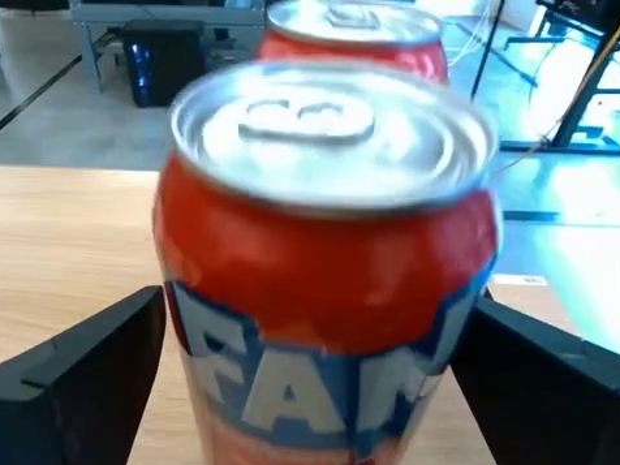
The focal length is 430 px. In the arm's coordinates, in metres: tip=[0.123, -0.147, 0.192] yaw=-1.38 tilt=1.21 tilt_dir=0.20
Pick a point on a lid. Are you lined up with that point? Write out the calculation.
Lid: at (326, 134)
Going straight down, the gripper lands at: (307, 303)
Gap right in the picture ≈ 0.000 m
Gap up in the picture ≈ -0.006 m (measured parallel to the ground, though from here the point appears above the landing spot)
Picture right, in the arm's axes = (cos(yaw), sin(yaw)) = (cos(-1.38), sin(-1.38)) = (0.190, -0.982)
Picture up, in the arm's axes = (-sin(yaw), cos(yaw)) = (0.982, 0.190)
Move = gap right × picture right + gap up × picture up = 0.000 × (0.190, -0.982) + (-0.006) × (0.982, 0.190) = (-0.006, -0.001) m
New position = tip + move = (0.123, -0.147) + (-0.006, -0.001) = (0.117, -0.148) m
Distance to move = √((-0.006)² + (-0.001)²) = 0.006 m
Lined up (within 0.02 m)? 0.006 < 0.02, so yes
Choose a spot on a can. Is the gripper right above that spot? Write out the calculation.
Can: at (326, 214)
Going straight down, the gripper lands at: (307, 303)
Gap right in the picture ≈ -0.001 m
Gap up in the picture ≈ -0.021 m (measured parallel to the ground, though from here the point appears above the landing spot)
Picture right, in the arm's axes = (cos(yaw), sin(yaw)) = (cos(-1.38), sin(-1.38)) = (0.190, -0.982)
Picture up, in the arm's axes = (-sin(yaw), cos(yaw)) = (0.982, 0.190)
Move = gap right × picture right + gap up × picture up = -0.001 × (0.190, -0.982) + (-0.021) × (0.982, 0.190) = (-0.021, -0.003) m
New position = tip + move = (0.123, -0.147) + (-0.021, -0.003) = (0.102, -0.150) m
Distance to move = √((-0.021)² + (-0.003)²) = 0.021 m
Lined up (within 0.02 m)? 0.021 ≥ 0.02, so no
